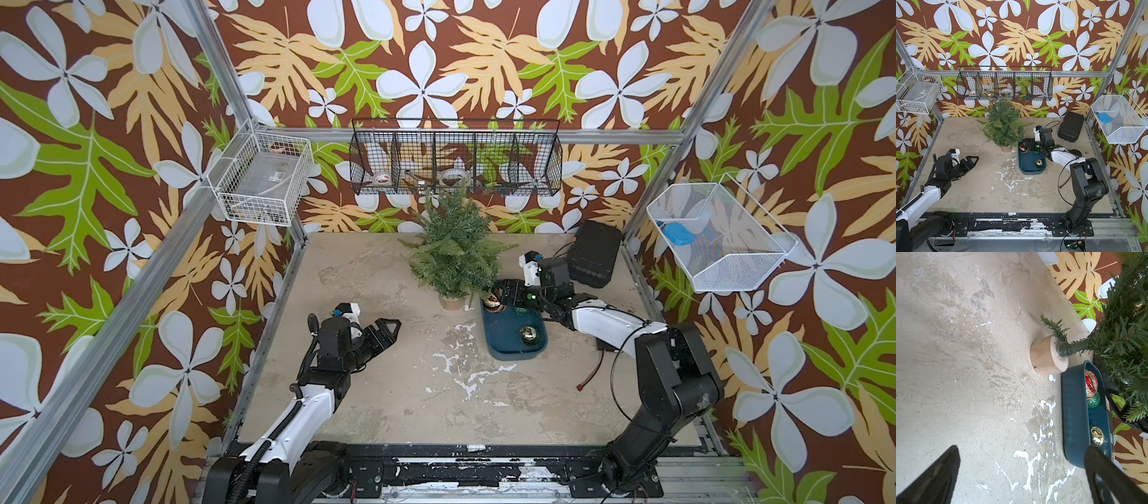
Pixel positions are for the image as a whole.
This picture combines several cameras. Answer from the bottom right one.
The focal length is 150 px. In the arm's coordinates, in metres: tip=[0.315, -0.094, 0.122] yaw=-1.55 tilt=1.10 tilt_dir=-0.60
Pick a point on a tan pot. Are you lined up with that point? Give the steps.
Tan pot: at (1048, 357)
Where the gripper would land if it went straight down: (948, 442)
Error right in the image ≈ 0.144 m
Error up in the image ≈ 0.132 m
Image right, in the arm's axes = (cos(yaw), sin(yaw)) = (cos(-1.55), sin(-1.55)) = (0.021, -1.000)
Image up, in the arm's axes = (-sin(yaw), cos(yaw)) = (1.000, 0.021)
Move = error right · image right + error up · image up = 0.144 · (0.021, -1.000) + 0.132 · (1.000, 0.021) = (0.135, -0.141) m
Target = tip + move = (0.315, -0.094) + (0.135, -0.141) = (0.450, -0.235) m
Distance to move = √(0.135² + (-0.141)²) = 0.195 m
Lined up (within 0.02 m)? 0.195 ≥ 0.02, so no
